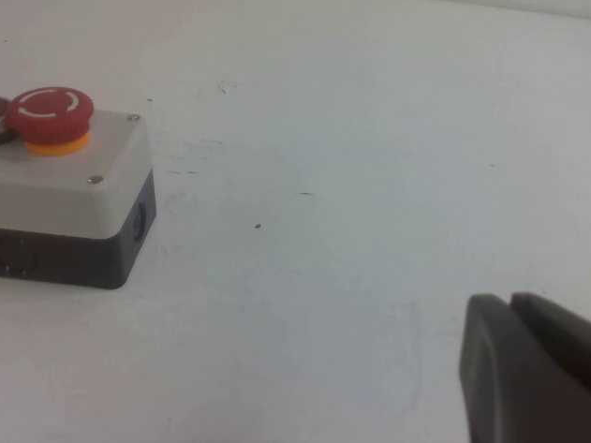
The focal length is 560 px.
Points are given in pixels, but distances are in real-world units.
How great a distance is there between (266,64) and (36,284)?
29.7 cm

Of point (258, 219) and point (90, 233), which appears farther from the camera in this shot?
point (258, 219)

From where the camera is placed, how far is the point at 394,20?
61.0 centimetres

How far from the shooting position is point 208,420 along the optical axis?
239 mm

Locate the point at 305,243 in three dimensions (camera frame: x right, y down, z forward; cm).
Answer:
(0.6, 1.3, 32.9)

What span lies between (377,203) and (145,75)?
0.24 metres

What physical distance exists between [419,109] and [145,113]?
0.709ft

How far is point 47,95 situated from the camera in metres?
0.27

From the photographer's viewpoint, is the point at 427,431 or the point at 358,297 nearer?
the point at 427,431

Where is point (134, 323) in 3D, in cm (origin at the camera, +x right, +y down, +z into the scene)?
(-7.9, 5.0, 27.8)

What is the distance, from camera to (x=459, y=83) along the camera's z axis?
50.2 centimetres

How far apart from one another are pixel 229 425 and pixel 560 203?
0.858 ft

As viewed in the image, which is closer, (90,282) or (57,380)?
(57,380)

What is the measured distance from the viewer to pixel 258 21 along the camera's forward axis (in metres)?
0.58

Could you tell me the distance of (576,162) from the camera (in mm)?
415

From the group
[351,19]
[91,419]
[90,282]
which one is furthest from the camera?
[351,19]

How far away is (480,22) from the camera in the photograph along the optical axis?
24.44 inches

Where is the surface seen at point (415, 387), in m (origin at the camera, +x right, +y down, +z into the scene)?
(0.054, 0.075, 0.258)

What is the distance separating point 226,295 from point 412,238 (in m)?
0.12

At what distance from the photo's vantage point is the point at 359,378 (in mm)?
260

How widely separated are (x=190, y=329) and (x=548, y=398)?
0.803 feet

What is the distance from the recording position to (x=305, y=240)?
1.086ft

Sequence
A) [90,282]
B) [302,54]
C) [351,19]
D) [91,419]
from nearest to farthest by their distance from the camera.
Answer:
[91,419] < [90,282] < [302,54] < [351,19]
